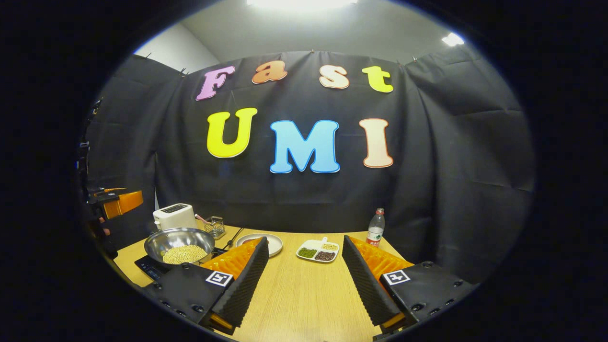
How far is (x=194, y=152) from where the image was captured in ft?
2.577

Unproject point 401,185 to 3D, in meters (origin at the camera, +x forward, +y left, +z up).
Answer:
(0.740, -0.550, -0.090)

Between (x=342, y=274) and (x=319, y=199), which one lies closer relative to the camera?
(x=342, y=274)

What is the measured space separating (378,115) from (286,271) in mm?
984

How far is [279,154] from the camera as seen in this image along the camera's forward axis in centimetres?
79.3

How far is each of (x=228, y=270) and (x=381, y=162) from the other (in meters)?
0.845

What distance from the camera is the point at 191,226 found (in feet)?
1.860

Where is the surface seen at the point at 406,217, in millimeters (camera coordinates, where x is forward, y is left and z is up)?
(717, -594, -301)

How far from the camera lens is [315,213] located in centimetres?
77.5

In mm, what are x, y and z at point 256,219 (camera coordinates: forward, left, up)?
(788, 264, -302)

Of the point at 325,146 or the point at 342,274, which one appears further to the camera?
the point at 325,146

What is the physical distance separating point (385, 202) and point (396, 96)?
0.772 metres

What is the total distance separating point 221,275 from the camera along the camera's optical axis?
61 mm

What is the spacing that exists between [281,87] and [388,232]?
3.880 ft

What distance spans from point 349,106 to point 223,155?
2.591 ft

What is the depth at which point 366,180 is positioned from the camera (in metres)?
0.767

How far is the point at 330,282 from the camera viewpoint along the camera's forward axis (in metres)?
0.362

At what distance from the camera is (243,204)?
79.4cm

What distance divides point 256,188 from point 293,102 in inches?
23.11

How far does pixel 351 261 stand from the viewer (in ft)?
0.357
